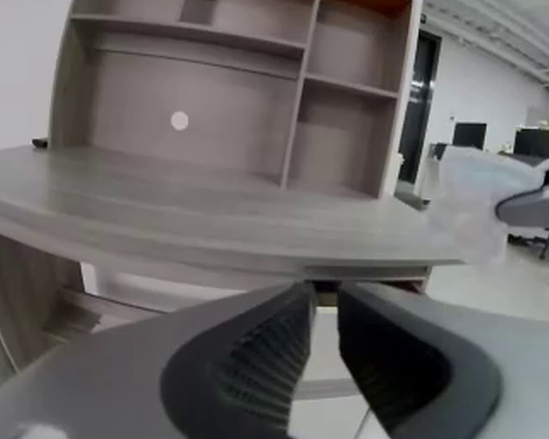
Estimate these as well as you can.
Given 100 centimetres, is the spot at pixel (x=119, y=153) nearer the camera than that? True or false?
true
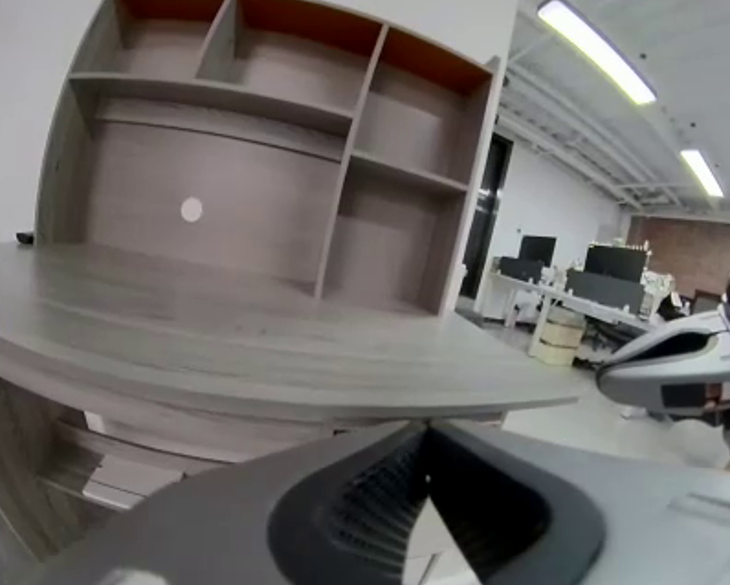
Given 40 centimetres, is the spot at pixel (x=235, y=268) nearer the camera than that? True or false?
false
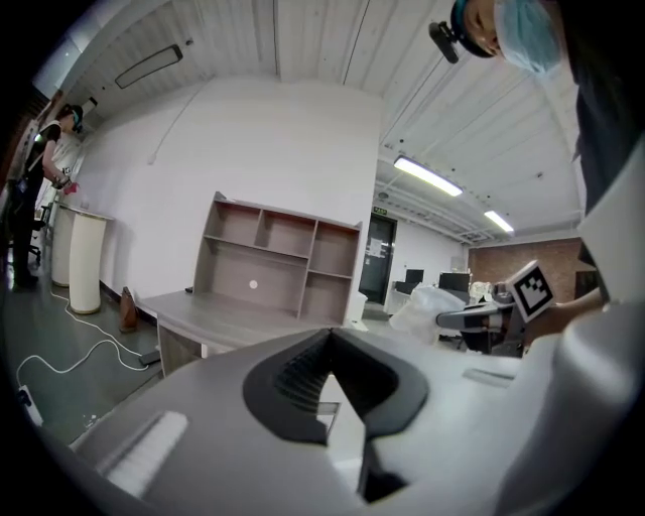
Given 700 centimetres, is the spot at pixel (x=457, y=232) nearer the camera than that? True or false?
true
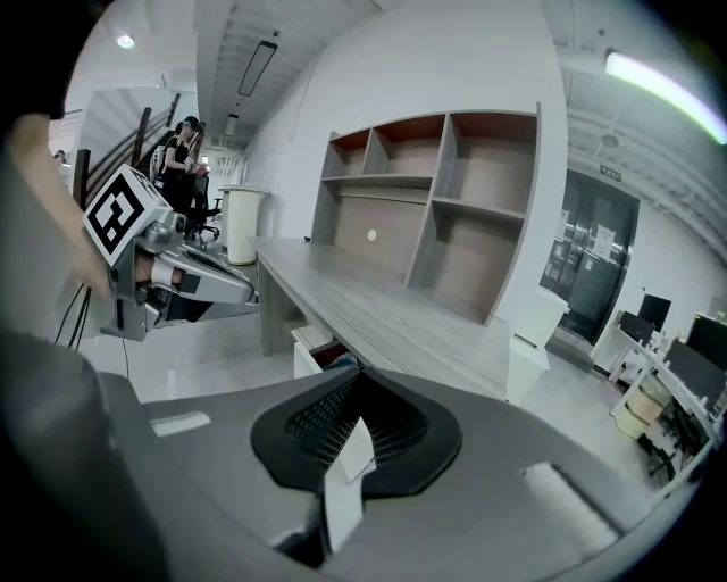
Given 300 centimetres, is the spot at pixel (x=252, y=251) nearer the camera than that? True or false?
true
